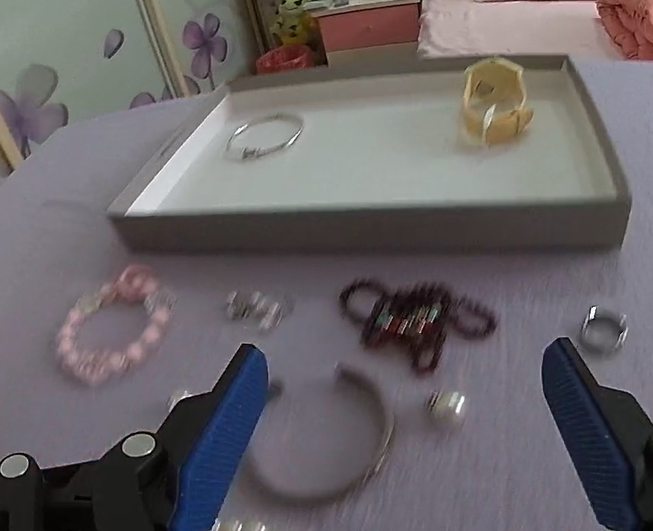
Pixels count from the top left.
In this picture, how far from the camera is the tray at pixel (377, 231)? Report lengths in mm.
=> 246 millimetres
